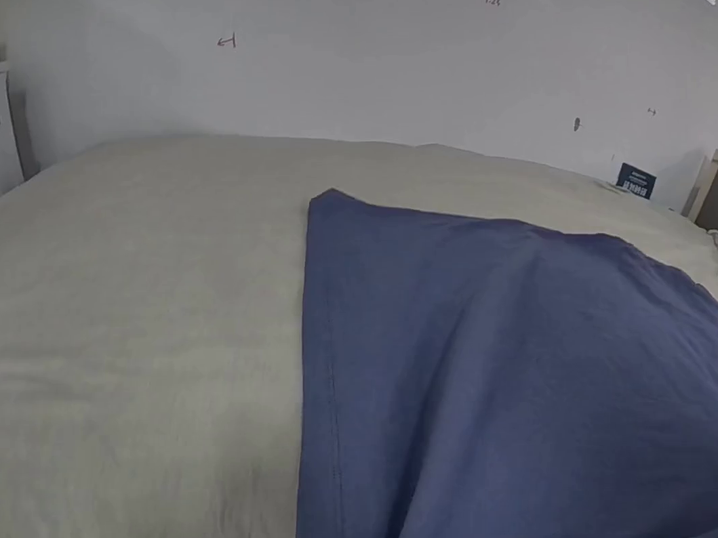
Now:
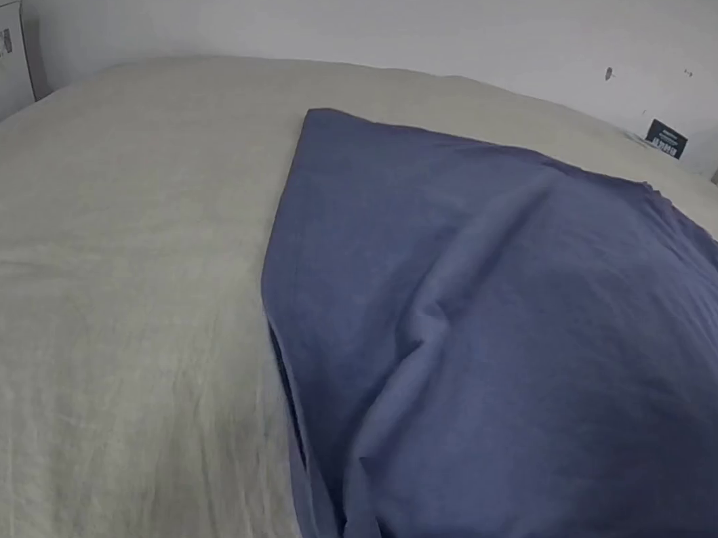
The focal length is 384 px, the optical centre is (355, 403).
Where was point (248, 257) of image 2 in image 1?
[275, 378]
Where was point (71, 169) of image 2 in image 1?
[73, 267]
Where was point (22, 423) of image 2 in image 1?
out of view
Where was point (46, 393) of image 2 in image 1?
[86, 530]
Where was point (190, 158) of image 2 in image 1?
[196, 261]
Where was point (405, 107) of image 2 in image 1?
[394, 189]
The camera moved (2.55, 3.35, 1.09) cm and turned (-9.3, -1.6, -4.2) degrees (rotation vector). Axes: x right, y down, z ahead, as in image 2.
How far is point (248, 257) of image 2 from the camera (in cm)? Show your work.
In image 1: (275, 378)
Lens distortion: too large to triangulate
Depth by eye ~ 22.2 cm
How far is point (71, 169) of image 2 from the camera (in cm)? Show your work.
In image 1: (73, 267)
Lens distortion: too large to triangulate
Depth by eye ~ 27.1 cm
